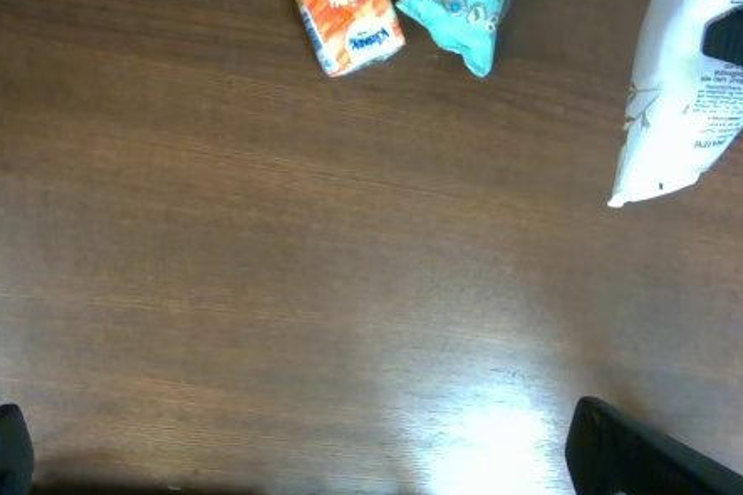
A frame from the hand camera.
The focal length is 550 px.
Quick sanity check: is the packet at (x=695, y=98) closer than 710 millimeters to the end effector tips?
yes

